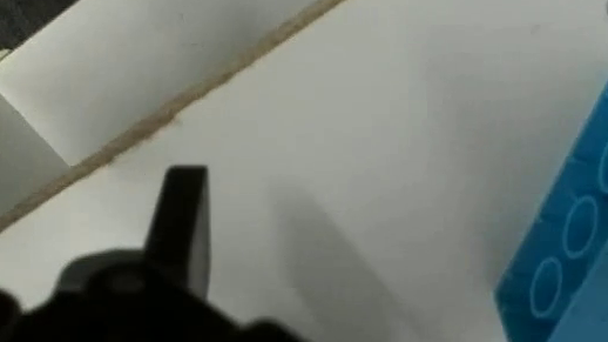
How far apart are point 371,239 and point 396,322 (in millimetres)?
26

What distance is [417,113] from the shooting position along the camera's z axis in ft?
0.61

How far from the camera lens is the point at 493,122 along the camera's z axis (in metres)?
0.19

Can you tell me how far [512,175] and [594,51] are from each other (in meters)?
0.03

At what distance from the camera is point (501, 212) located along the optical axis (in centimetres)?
19.7

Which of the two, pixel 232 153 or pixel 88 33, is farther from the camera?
pixel 88 33

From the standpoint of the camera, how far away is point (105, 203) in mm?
198

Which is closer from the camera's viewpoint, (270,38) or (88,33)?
(270,38)

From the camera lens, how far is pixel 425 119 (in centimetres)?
18.6

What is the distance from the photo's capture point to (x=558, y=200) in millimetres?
191

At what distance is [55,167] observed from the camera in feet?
1.75

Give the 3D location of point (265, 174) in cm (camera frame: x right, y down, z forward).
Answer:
(-0.9, 0.1, 19.3)

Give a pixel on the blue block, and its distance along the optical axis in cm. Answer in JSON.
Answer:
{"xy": [589, 275], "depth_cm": 16.8}

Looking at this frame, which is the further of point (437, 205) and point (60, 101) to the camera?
point (60, 101)

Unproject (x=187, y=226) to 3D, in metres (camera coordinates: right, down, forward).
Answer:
(-0.018, 0.008, 0.132)

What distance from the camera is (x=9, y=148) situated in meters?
0.51

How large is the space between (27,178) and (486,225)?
36.9 cm
